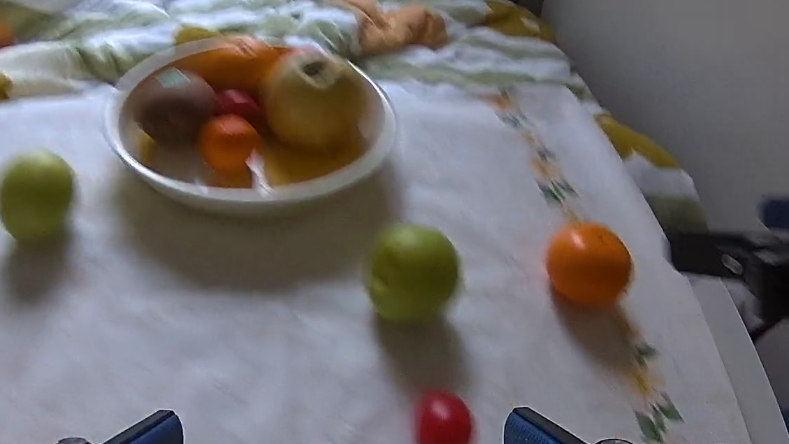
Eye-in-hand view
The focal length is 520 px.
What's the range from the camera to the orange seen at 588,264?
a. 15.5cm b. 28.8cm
b. 28.8cm
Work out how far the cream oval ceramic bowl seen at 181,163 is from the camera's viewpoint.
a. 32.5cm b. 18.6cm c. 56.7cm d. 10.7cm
a. 32.5cm
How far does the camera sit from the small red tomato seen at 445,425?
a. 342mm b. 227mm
b. 227mm
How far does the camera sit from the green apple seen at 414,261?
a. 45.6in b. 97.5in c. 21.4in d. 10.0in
d. 10.0in
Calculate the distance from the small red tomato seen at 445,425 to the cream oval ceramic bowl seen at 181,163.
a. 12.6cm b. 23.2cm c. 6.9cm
b. 23.2cm
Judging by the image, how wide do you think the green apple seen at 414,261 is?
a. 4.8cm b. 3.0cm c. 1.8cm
a. 4.8cm
